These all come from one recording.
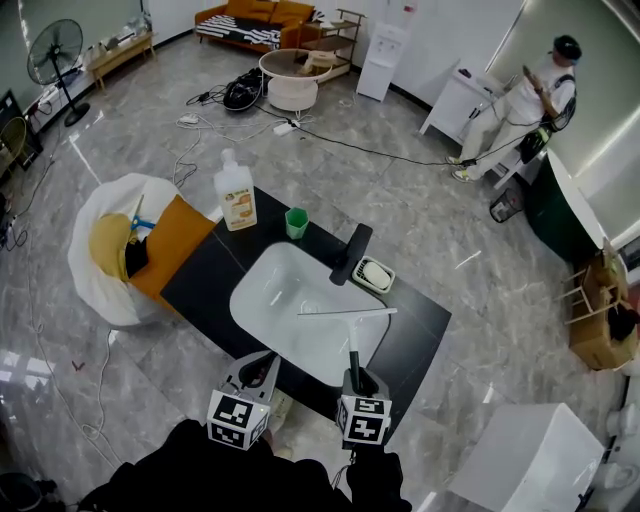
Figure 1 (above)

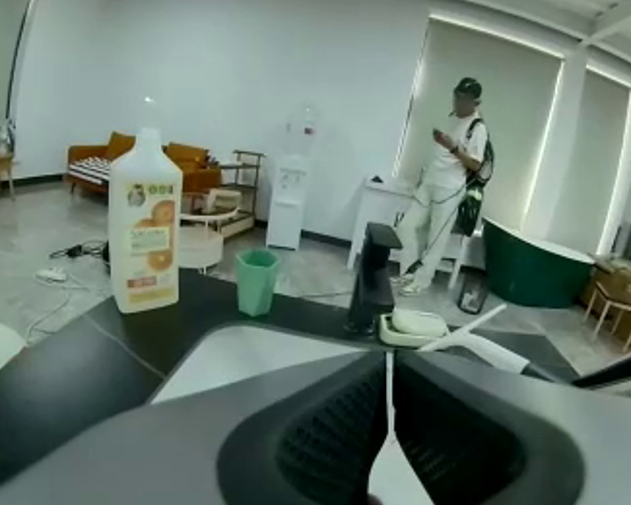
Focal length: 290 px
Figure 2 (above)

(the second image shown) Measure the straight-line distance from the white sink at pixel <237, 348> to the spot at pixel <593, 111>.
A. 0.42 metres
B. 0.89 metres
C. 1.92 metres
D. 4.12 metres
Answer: D. 4.12 metres
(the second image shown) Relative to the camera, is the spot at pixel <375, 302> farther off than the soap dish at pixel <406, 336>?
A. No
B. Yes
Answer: A. No
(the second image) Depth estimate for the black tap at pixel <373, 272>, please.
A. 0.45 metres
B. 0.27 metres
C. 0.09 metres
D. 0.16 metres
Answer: A. 0.45 metres
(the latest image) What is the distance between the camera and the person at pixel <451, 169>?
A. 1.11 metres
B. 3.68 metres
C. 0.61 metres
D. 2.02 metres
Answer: D. 2.02 metres
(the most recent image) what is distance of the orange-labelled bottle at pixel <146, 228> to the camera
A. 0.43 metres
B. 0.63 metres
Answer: A. 0.43 metres
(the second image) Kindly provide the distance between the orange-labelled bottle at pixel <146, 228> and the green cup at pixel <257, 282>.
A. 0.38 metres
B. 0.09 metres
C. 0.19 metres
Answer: C. 0.19 metres
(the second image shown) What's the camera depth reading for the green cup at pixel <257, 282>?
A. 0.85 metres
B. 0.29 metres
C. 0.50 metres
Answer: C. 0.50 metres
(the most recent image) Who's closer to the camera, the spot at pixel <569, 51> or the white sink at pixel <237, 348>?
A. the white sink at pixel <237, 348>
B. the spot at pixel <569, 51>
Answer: A. the white sink at pixel <237, 348>
